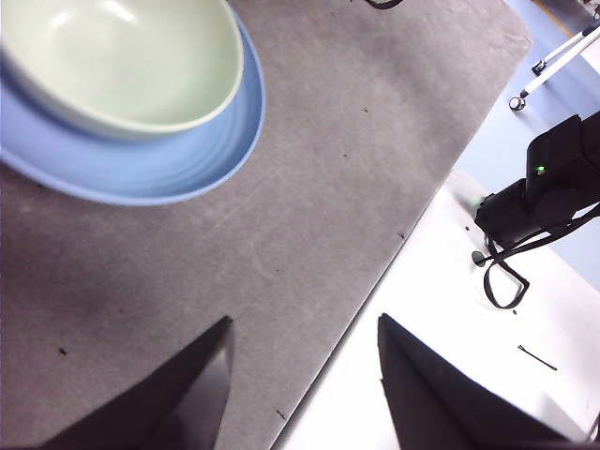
I need the depth offset of the point at column 257, row 31 relative to the blue plate located at column 151, row 169, please.
Answer: 5.9 inches
